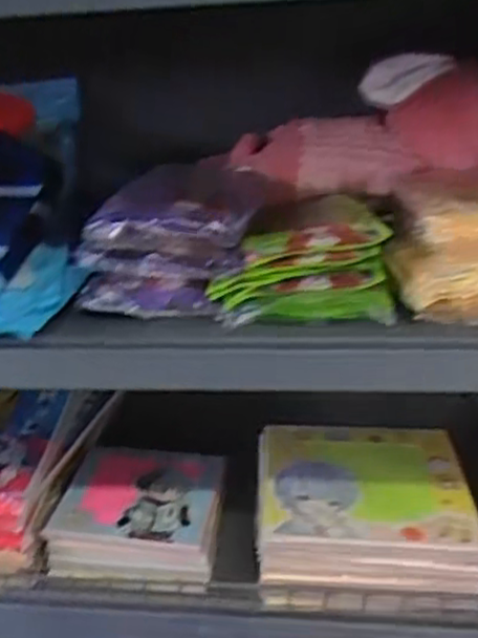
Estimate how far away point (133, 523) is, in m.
0.69
